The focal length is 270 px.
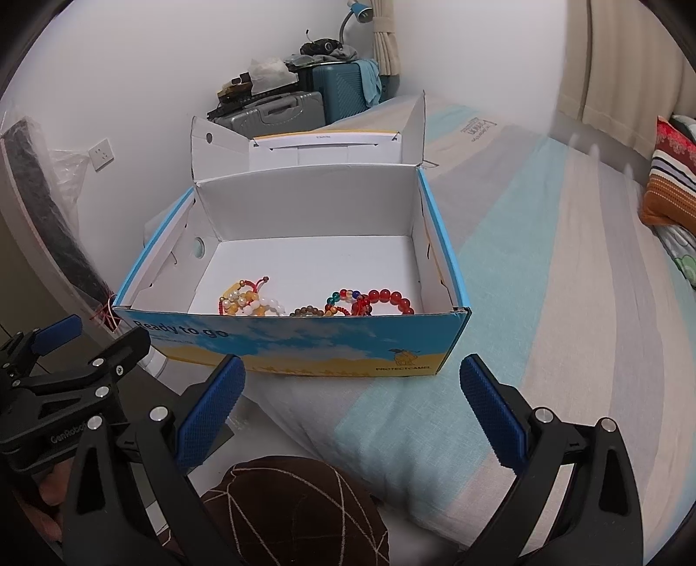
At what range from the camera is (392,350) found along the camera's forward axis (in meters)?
0.218

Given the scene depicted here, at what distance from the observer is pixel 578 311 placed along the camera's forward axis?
0.961 ft

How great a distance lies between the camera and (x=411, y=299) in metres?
0.329

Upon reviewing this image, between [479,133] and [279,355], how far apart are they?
3.372 ft

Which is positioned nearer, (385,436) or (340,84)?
(385,436)

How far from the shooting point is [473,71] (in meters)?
0.866

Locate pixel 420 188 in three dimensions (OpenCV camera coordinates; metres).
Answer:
(0.082, -0.120, 0.315)

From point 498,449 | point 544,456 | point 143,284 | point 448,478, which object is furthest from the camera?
point 143,284

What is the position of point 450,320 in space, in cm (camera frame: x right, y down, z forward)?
(6.8, 2.6, 18.2)

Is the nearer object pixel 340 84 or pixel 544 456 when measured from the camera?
pixel 544 456

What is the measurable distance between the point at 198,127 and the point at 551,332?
0.604m

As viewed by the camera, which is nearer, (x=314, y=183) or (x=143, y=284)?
(x=143, y=284)

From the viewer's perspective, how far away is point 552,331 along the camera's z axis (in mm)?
278

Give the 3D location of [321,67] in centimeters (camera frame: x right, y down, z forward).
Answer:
(-14.2, -91.4, 85.3)

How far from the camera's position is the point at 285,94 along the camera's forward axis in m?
0.865

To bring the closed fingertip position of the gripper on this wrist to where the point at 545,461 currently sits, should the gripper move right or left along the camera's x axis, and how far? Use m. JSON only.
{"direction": "right", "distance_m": 0.047}

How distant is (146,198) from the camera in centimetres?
77.8

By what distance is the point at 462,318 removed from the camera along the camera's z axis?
18.1cm

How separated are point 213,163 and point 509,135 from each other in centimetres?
103.0

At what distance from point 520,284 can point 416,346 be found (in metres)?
0.228

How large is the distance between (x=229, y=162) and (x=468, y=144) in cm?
74.2

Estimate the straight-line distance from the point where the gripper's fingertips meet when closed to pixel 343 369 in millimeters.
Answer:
130

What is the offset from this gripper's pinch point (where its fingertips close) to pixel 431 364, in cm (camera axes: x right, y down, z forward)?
(7.1, 4.0, 11.2)

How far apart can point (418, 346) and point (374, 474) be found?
144 millimetres

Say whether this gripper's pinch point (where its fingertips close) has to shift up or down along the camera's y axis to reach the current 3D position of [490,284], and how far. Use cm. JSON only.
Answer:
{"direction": "up", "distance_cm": 3.6}

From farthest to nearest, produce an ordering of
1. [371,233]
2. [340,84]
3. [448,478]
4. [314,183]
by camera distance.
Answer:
[340,84] > [371,233] > [314,183] > [448,478]

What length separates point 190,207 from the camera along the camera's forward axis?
33.0 cm
